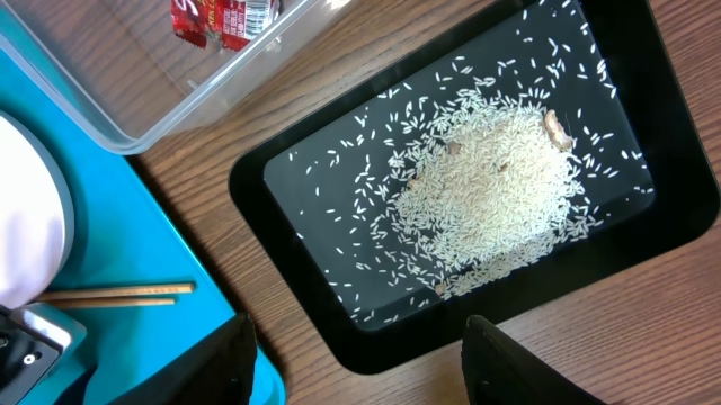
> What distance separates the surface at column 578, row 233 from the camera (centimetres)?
approximately 27.3 centimetres
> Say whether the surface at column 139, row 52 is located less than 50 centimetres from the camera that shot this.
yes
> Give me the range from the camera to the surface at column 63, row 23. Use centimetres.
approximately 27.2 centimetres
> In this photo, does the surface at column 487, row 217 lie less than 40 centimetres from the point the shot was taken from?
yes
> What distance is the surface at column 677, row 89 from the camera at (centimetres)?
approximately 21.6 centimetres
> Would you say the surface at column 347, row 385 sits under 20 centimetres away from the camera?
no
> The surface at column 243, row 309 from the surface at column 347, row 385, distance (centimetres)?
approximately 11.6 centimetres
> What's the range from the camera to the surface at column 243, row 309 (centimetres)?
approximately 31.9 centimetres
